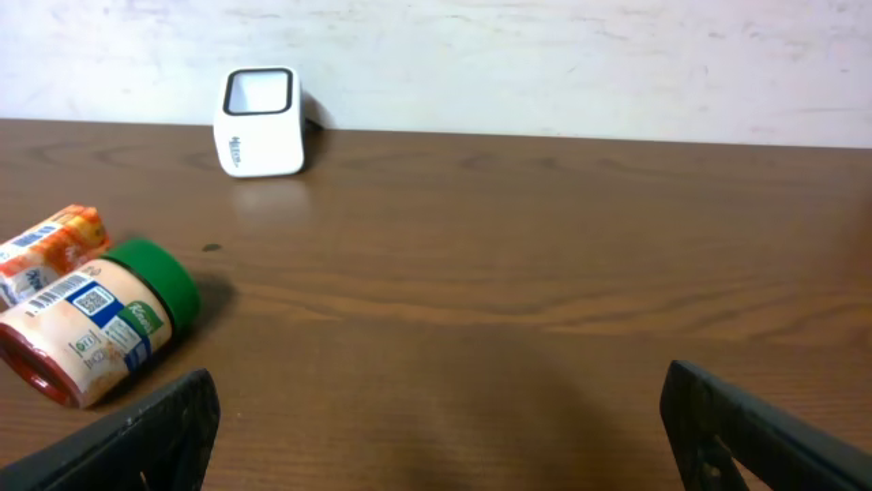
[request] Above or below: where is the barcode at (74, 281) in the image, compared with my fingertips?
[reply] Above.
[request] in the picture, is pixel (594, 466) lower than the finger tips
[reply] Yes.
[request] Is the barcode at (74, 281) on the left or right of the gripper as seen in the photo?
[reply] Left.
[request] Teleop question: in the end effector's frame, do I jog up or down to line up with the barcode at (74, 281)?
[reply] Down.
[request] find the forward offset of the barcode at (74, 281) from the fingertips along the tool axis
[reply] About 5.3 in.
